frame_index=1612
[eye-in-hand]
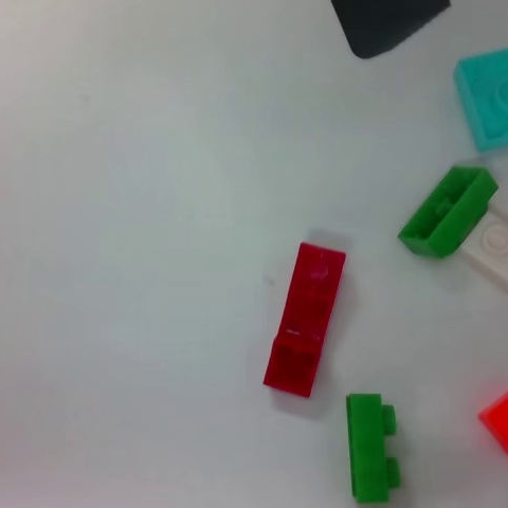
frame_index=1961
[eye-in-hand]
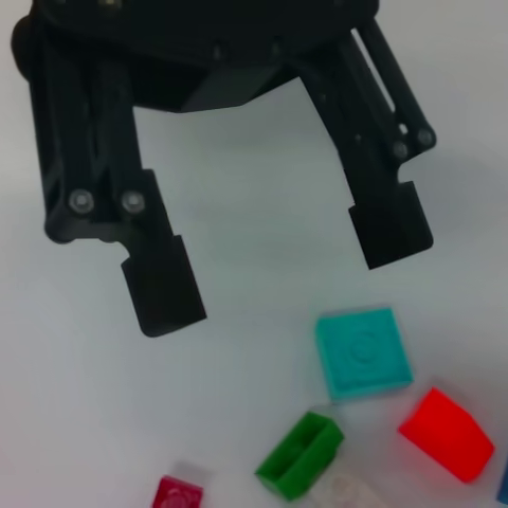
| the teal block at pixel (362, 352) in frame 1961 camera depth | 25.1cm |
